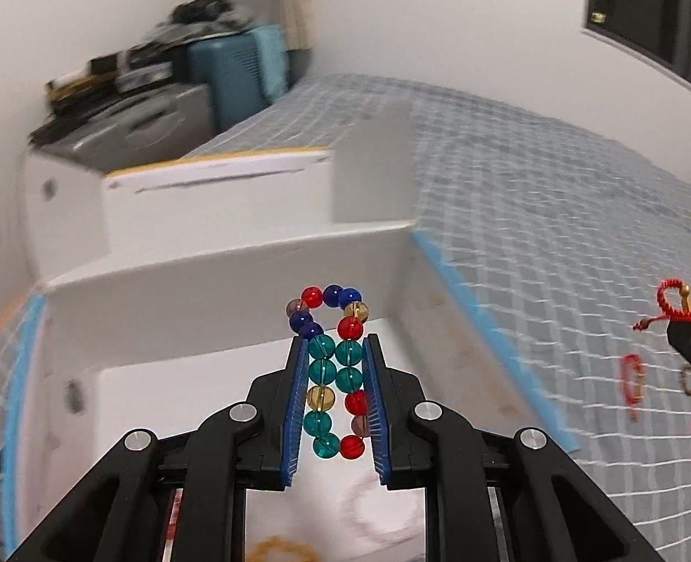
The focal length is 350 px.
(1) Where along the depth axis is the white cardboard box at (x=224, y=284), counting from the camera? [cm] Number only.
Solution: 27.3
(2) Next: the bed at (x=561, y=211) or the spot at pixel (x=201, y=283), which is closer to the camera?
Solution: spot at pixel (x=201, y=283)
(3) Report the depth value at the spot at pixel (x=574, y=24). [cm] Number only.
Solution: 70.4
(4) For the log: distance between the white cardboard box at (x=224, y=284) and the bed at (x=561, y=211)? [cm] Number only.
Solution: 69.0
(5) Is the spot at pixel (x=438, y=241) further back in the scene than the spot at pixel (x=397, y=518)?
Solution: Yes
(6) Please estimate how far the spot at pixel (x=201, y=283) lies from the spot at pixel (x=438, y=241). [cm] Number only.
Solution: 35.0
